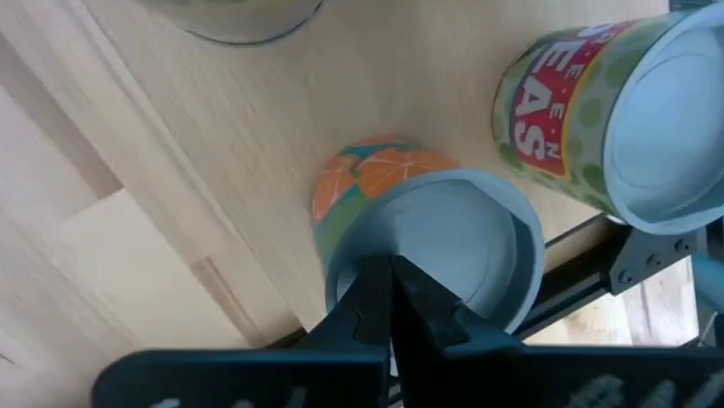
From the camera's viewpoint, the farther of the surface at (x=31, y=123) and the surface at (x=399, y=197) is the surface at (x=31, y=123).
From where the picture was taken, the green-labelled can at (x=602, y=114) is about 103 mm away.
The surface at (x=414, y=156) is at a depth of 120 mm.
